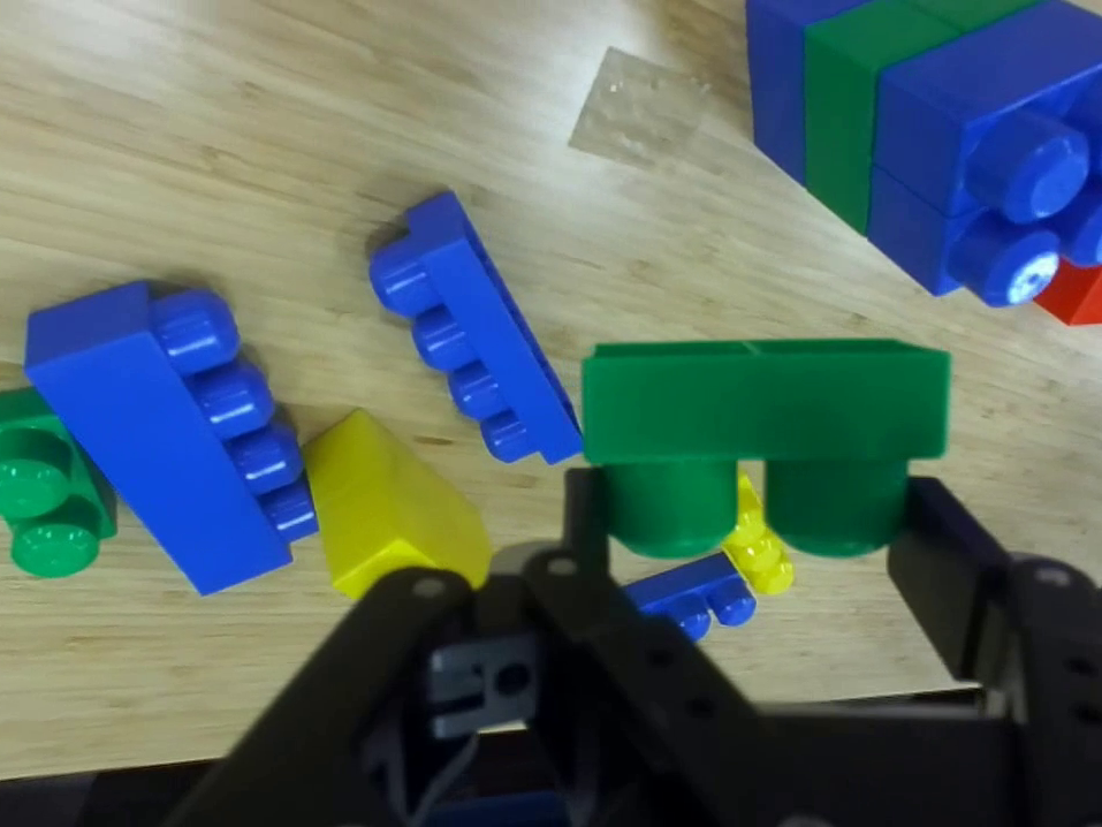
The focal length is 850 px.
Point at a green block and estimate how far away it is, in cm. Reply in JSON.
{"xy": [43, 487], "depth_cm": 27.7}
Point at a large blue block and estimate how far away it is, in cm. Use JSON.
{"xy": [780, 145], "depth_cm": 32.1}
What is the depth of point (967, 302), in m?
0.462
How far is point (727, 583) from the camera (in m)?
0.522
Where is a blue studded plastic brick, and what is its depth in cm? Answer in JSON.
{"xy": [432, 274], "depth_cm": 28.6}
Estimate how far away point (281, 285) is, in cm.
30.0
